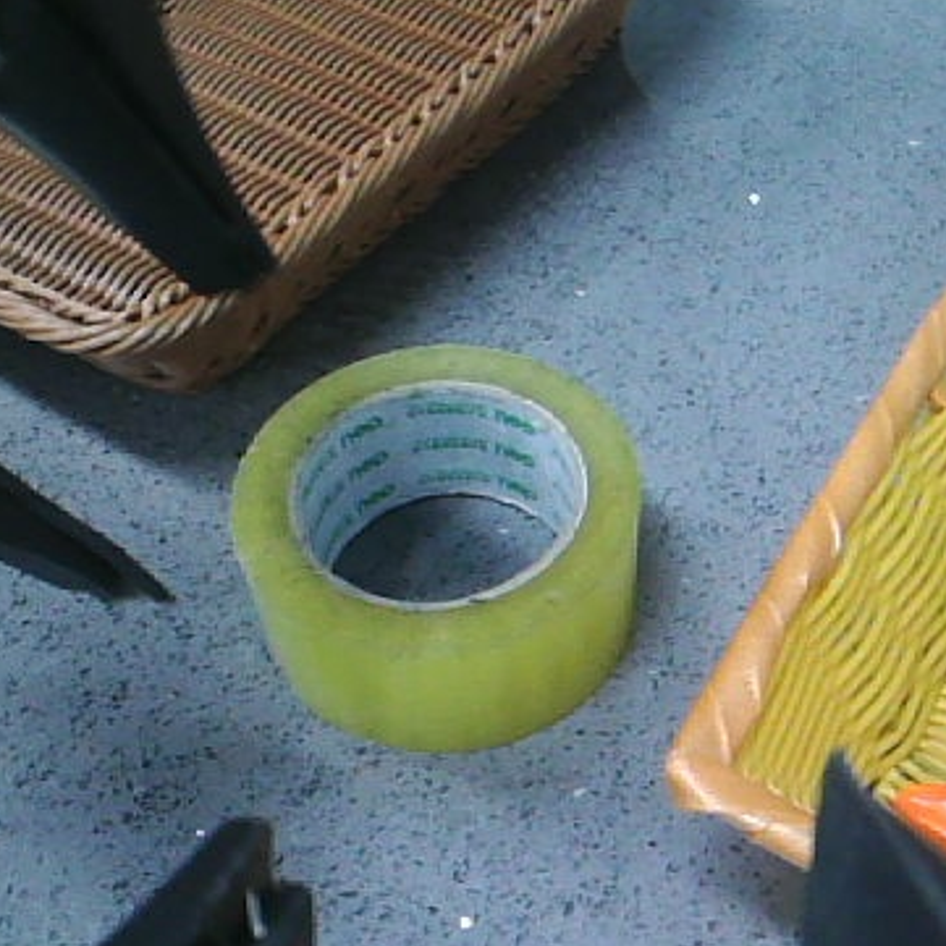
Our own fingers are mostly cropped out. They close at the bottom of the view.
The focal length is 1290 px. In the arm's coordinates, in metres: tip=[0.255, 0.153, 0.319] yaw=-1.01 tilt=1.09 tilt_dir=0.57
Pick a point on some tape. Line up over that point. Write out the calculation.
Tape: at (412, 423)
Spot straight below the gripper: below the picture
Offset right in the picture ~ -0.040 m
Offset up in the picture ~ 0.229 m
Picture right, in the arm's axes = (cos(yaw), sin(yaw)) = (cos(-1.01), sin(-1.01)) = (0.532, -0.847)
Picture up, in the arm's axes = (-sin(yaw), cos(yaw)) = (0.847, 0.532)
Move = offset right * picture right + offset up * picture up = -0.040 * (0.532, -0.847) + 0.229 * (0.847, 0.532) = (0.173, 0.156) m
New position = tip + move = (0.255, 0.153) + (0.173, 0.156) = (0.428, 0.309) m
Length of the move = sqrt(0.173**2 + 0.156**2) = 0.233 m
Already lined up (within 0.02 m)? 0.233 >= 0.02, so no
